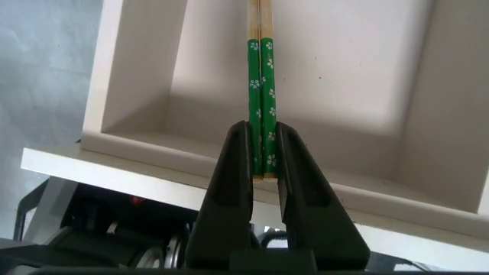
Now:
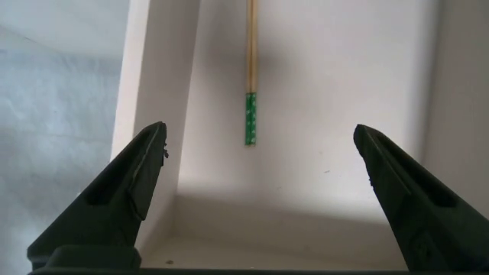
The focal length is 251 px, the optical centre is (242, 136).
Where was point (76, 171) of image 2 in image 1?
[77, 107]
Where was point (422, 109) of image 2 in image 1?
[424, 17]
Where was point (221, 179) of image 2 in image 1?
[214, 81]
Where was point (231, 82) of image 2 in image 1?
out of view
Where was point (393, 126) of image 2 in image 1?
[392, 34]
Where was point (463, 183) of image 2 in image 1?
[453, 72]
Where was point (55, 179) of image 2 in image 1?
[56, 113]
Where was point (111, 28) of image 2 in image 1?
out of view
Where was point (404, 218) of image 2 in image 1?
on the gripper
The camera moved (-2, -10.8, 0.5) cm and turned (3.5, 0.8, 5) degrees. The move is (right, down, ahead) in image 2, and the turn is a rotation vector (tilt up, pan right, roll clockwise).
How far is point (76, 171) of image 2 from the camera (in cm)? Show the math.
Same point in image 1: (77, 107)
Lens distortion: small
Corrected for the turn = (77, 107) rotated by (-3.5, -0.8, -5) degrees = (71, 137)
Disparity in y = 137 − 171 = -34 px
Pixels from centre = 137 − 136 = 1 px
Depth = (focal length × move down − pixels from centre × move ahead) / disparity = (251 × (-10.8) − 1 × 0.5) / (-34) = (-2710.8 − 0.5) / (-34) = -2711.3 / (-34) = 79.7 cm
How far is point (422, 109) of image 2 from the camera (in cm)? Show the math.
Same point in image 1: (424, 17)
Lens distortion: small
Corrected for the turn = (424, 17) rotated by (-3.5, -0.8, -5) degrees = (404, 22)
Disparity in y = 22 − 109 = -87 px
Pixels from centre = 22 − 136 = -114 px
Depth = (focal length × move down − pixels from centre × move ahead) / disparity = (251 × (-10.8) − (-114) × 0.5) / (-87) = (-2710.8 − (-57)) / (-87) = -2653.8 / (-87) = 30.5 cm
